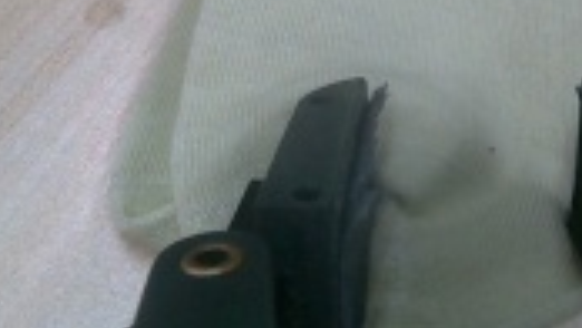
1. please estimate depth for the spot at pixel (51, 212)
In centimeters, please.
11.1 cm
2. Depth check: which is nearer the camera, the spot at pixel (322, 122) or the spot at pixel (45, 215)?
The spot at pixel (322, 122)
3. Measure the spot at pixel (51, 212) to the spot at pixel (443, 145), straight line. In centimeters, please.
5.7 cm
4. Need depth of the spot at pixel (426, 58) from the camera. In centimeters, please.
10.9 cm
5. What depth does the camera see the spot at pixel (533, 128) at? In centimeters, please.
10.5 cm
